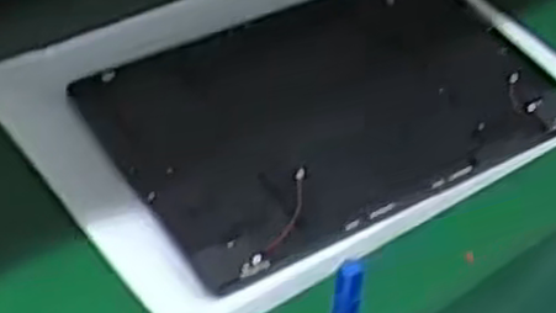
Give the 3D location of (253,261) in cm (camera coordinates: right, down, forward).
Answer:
(-1.1, 4.8, 44.2)

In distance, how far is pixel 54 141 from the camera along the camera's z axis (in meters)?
0.491

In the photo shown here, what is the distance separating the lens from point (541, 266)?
1.442 ft

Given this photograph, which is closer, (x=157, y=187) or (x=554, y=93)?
(x=157, y=187)

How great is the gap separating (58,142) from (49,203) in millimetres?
36

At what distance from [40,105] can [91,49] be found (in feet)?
0.149

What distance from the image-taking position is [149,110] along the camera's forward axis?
505 millimetres

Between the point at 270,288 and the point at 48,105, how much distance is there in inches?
6.32

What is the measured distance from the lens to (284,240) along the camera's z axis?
45.1cm

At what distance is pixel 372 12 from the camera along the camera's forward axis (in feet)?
1.863

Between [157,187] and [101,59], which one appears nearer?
[157,187]

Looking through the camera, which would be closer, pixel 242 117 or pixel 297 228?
pixel 297 228

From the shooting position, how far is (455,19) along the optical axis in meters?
0.568

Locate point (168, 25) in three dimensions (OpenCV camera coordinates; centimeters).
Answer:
(-5.9, -7.1, 54.1)

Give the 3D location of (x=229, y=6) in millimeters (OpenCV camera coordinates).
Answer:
(-26, -83, 549)

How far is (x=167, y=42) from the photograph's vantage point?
533 millimetres

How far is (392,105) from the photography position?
520mm

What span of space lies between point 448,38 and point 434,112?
0.060 metres

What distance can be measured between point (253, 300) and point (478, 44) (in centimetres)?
21.9

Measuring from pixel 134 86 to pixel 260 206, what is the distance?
101 millimetres

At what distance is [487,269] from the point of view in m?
0.440
